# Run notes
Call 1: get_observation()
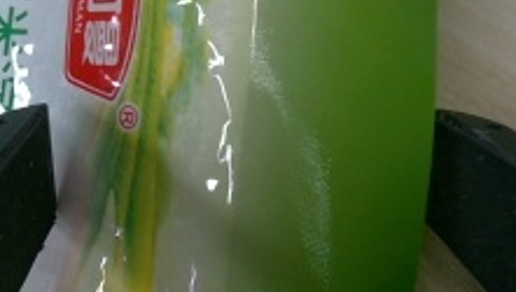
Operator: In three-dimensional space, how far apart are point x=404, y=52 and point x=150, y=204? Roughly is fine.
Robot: 2 inches
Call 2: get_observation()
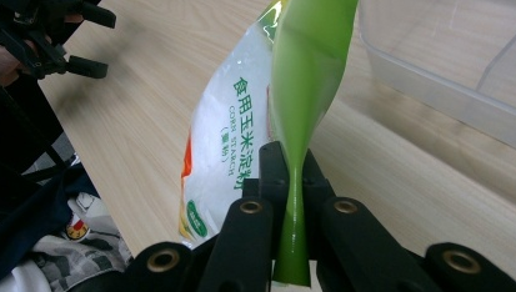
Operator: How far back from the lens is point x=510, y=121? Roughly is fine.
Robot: 6 inches
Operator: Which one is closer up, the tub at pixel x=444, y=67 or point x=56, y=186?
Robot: the tub at pixel x=444, y=67
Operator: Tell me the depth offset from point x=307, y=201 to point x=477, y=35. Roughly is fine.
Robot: 5 inches
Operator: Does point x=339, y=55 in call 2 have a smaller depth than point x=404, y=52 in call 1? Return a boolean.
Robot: false
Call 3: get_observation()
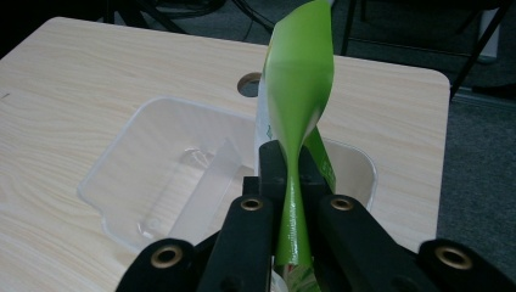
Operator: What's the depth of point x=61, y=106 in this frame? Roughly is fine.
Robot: 17 inches
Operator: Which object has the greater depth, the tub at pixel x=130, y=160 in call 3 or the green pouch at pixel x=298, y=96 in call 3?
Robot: the tub
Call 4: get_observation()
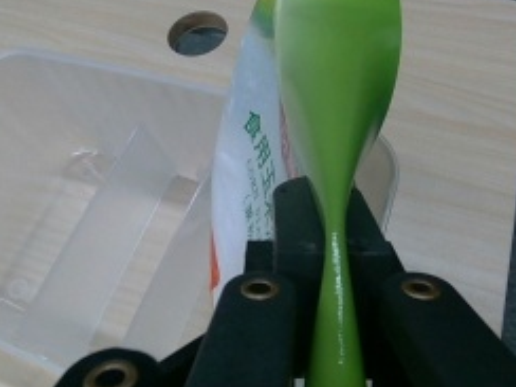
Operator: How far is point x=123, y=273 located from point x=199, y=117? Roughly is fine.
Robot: 4 inches
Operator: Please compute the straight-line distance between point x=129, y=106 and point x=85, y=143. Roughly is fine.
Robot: 3 inches
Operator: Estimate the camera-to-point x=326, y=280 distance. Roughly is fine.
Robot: 3 inches
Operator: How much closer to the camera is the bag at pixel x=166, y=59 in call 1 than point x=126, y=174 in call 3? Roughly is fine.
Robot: 8 inches
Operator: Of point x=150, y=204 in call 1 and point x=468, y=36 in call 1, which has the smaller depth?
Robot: point x=150, y=204 in call 1
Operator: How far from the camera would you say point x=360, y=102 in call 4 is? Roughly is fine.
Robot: 4 inches
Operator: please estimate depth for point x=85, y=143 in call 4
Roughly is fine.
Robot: 13 inches
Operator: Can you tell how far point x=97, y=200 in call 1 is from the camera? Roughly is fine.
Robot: 4 inches
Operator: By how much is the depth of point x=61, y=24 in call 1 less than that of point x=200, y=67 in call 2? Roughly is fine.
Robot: 9 inches
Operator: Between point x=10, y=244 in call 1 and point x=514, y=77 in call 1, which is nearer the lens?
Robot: point x=10, y=244 in call 1
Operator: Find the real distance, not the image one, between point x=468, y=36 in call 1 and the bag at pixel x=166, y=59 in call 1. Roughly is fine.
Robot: 3 inches
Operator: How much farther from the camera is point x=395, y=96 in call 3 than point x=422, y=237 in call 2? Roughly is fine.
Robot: 6 inches
